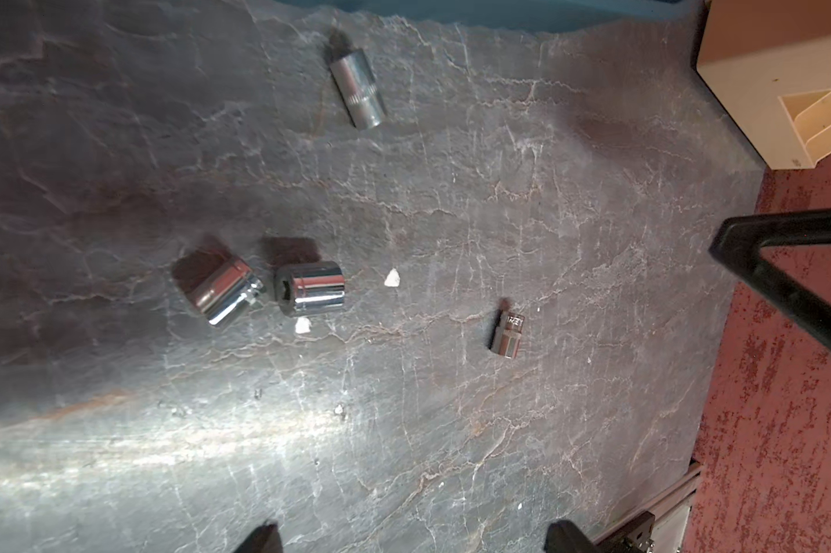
The short socket at pixel [222, 298] width?
(A) 0.02 m (B) 0.04 m
Answer: A
Along whichever side is longest, how long is the shiny socket at pixel [307, 283]?
(A) 0.01 m (B) 0.03 m
Answer: B
What is the depth value of the shiny socket at pixel [307, 283]?
(A) 0.14 m (B) 0.03 m (C) 0.07 m
Answer: A
